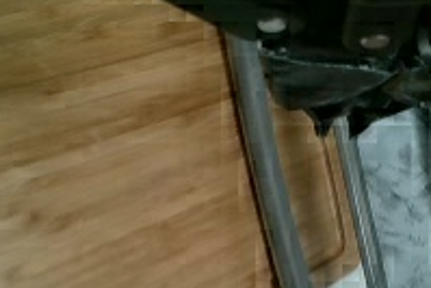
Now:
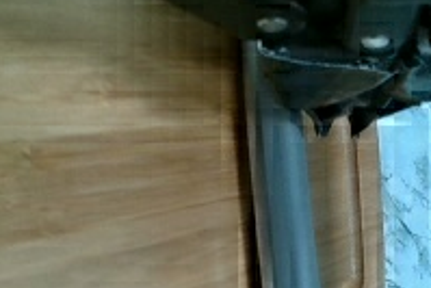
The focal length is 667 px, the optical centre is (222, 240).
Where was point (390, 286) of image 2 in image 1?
[386, 234]
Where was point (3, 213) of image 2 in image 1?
[154, 252]
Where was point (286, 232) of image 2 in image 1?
[280, 234]
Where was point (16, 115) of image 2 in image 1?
[153, 214]
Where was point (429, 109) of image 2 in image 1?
[408, 113]
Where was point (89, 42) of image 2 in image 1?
[177, 174]
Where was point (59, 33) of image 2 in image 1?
[164, 176]
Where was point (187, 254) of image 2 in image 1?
[235, 251]
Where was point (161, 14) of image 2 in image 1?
[207, 148]
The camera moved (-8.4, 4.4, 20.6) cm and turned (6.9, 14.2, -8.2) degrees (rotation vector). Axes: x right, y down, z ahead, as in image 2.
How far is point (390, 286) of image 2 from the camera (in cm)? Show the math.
Same point in image 1: (386, 234)
Lens distortion: small
Without the rotation = (386, 234) rotated by (-6.9, -14.2, 8.2) degrees = (212, 325)
Parallax in x = 212 − 390 = -178 px
Pixels from centre = 212 − 222 = -10 px
Depth = (focal length × move right − pixels from centre × move ahead) ÷ parallax = (667 × (-8.4) − (-10) × 20.6) ÷ (-178) = (-5602.8 − (-206)) ÷ (-178) = -5396.8 ÷ (-178) = 30.3 cm
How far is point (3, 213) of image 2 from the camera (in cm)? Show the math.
Same point in image 1: (154, 252)
Lens distortion: small
Without the rotation = (154, 252) rotated by (-6.9, -14.2, 8.2) degrees = (-29, 313)
Parallax in y = 313 − 213 = 100 px
Pixels from centre = 313 − 240 = 73 px
Depth = (focal length × move down − pixels from centre × move ahead) ÷ parallax = (667 × 4.4 − 73 × 20.6) ÷ 100 = (2934.8 − 1503.8) ÷ 100 = 1431 ÷ 100 = 14.3 cm
